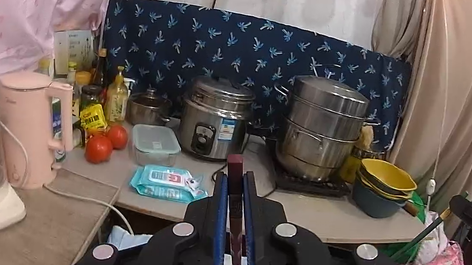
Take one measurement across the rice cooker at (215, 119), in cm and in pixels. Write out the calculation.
Physical size ≈ 22.0 cm
Opposite edges: (183, 113), (246, 126)
Size in pixels = √((246 - 183)² + (126 - 113)²) = 64 px
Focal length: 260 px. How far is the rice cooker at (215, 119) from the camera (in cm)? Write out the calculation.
Distance = focal length × physical size / size in pixels = 260 × 22.0 / 64 = 89.4 cm
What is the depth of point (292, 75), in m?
1.09
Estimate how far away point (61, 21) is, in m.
0.75
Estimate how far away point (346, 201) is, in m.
0.84
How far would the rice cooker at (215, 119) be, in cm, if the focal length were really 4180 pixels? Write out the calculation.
Distance = focal length × physical size / size in pixels = 4180 × 22.0 / 64 = 1436.9 cm
